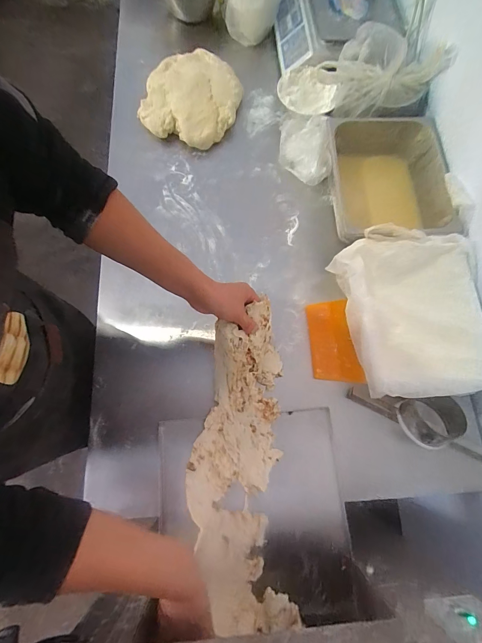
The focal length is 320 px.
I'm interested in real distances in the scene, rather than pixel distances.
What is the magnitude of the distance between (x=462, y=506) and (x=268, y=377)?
0.538m

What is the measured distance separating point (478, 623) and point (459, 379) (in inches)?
13.56

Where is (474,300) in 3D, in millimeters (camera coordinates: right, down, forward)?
(476, -42, 645)

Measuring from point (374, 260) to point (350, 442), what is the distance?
15.04 inches

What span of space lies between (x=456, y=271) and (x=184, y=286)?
56.3 centimetres

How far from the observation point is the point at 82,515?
403 mm

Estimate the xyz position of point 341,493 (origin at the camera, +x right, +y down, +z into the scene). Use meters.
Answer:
(0.194, 0.331, 0.610)

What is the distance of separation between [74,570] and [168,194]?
2.542 feet

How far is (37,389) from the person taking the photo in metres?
0.488

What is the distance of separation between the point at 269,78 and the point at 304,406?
100.4 centimetres

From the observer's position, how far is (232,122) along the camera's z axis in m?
0.885

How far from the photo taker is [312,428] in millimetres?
653

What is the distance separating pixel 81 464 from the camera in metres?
0.818

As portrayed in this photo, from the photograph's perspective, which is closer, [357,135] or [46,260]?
[357,135]

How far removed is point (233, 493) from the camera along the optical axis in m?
0.630

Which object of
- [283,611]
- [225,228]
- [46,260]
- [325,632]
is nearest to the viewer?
[325,632]

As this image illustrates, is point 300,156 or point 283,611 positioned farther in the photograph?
point 300,156

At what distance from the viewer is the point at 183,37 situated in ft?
3.637

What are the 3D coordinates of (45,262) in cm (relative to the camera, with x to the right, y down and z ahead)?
(-96.7, -29.1, 156.5)

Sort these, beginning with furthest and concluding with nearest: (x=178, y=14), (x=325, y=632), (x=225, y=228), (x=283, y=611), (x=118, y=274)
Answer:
(x=178, y=14) → (x=225, y=228) → (x=118, y=274) → (x=283, y=611) → (x=325, y=632)

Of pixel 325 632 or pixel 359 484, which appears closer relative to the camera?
pixel 325 632

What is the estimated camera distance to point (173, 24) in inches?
43.45

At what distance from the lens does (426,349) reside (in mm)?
620
